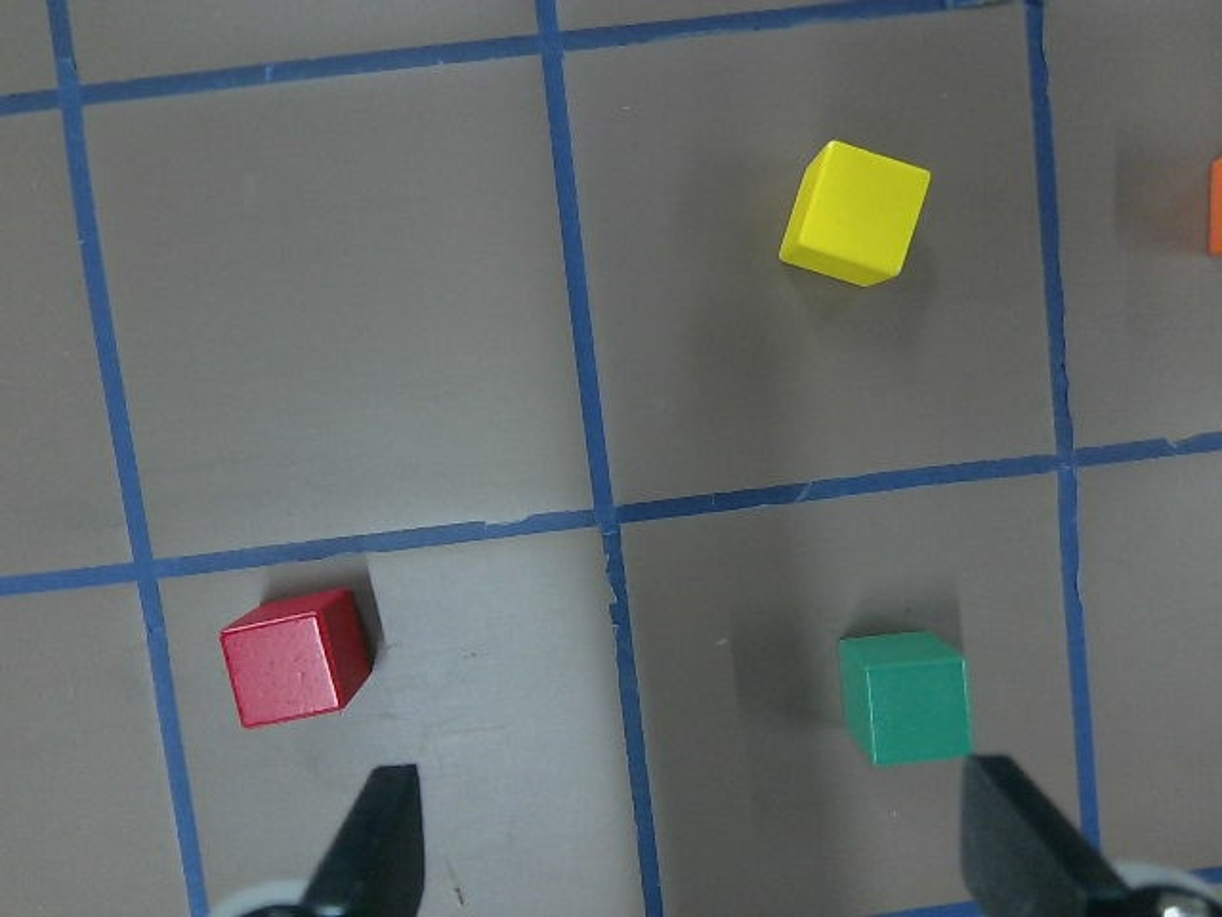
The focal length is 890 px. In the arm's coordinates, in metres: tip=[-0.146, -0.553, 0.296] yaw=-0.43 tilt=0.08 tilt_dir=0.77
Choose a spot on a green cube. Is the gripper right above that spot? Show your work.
Green cube: pixel (902, 679)
Going straight down, the gripper lands at: (628, 552)
Error right in the picture ≈ 0.126 m
Error up in the picture ≈ -0.056 m
Picture right, in the arm's axes = (cos(yaw), sin(yaw)) = (cos(-0.43), sin(-0.43)) = (0.909, -0.417)
Picture up, in the arm's axes = (-sin(yaw), cos(yaw)) = (0.417, 0.909)
Move = error right · picture right + error up · picture up = 0.126 · (0.909, -0.417) + (-0.056) · (0.417, 0.909) = (0.091, -0.103) m
New position = tip + move = (-0.146, -0.553) + (0.091, -0.103) = (-0.055, -0.656) m
Length of the move = √(0.091² + (-0.103)²) = 0.137 m
Lined up (within 0.02 m)? 0.137 ≥ 0.02, so no
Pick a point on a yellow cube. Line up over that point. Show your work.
Yellow cube: pixel (850, 228)
Going straight down, the gripper lands at: (628, 552)
Error right in the picture ≈ 0.102 m
Error up in the picture ≈ 0.152 m
Picture right, in the arm's axes = (cos(yaw), sin(yaw)) = (cos(-0.43), sin(-0.43)) = (0.909, -0.417)
Picture up, in the arm's axes = (-sin(yaw), cos(yaw)) = (0.417, 0.909)
Move = error right · picture right + error up · picture up = 0.102 · (0.909, -0.417) + 0.152 · (0.417, 0.909) = (0.156, 0.096) m
New position = tip + move = (-0.146, -0.553) + (0.156, 0.096) = (0.010, -0.457) m
Length of the move = √(0.156² + 0.096²) = 0.183 m
Lined up before moving (within 0.02 m)? 0.183 ≥ 0.02, so no
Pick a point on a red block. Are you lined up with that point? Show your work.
Red block: pixel (298, 663)
Going straight down, the gripper lands at: (628, 552)
Error right in the picture ≈ -0.154 m
Error up in the picture ≈ -0.041 m
Picture right, in the arm's axes = (cos(yaw), sin(yaw)) = (cos(-0.43), sin(-0.43)) = (0.909, -0.417)
Picture up, in the arm's axes = (-sin(yaw), cos(yaw)) = (0.417, 0.909)
Move = error right · picture right + error up · picture up = -0.154 · (0.909, -0.417) + (-0.041) · (0.417, 0.909) = (-0.157, 0.027) m
New position = tip + move = (-0.146, -0.553) + (-0.157, 0.027) = (-0.303, -0.526) m
Length of the move = √((-0.157)² + 0.027²) = 0.159 m
Lined up (within 0.02 m)? 0.159 ≥ 0.02, so no
